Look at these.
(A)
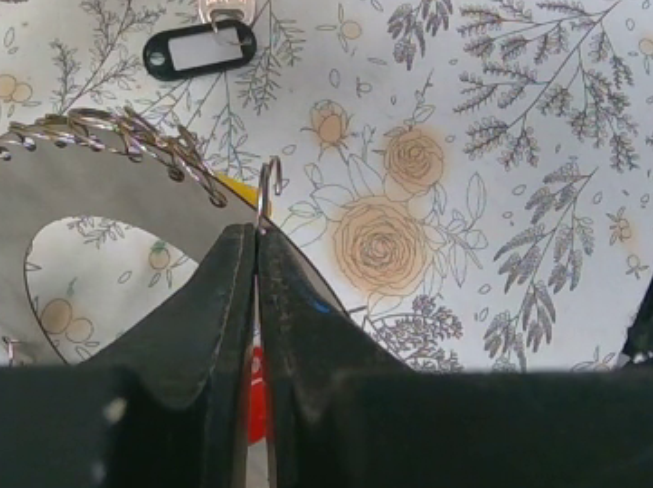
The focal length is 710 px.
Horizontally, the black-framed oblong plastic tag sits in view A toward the left.
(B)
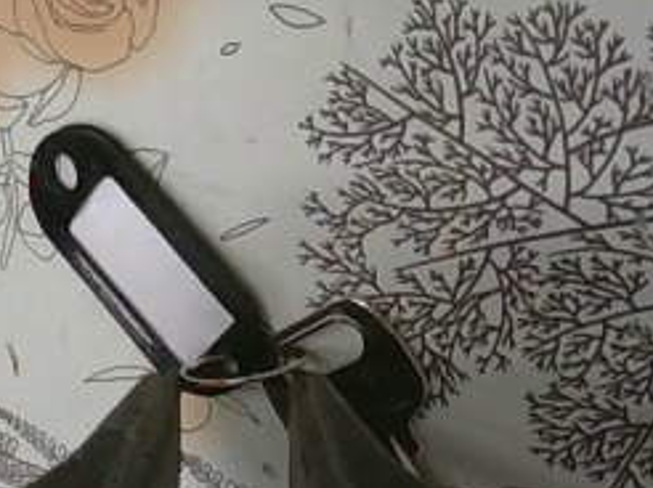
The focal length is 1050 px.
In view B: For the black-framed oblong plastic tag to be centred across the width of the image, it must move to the right.
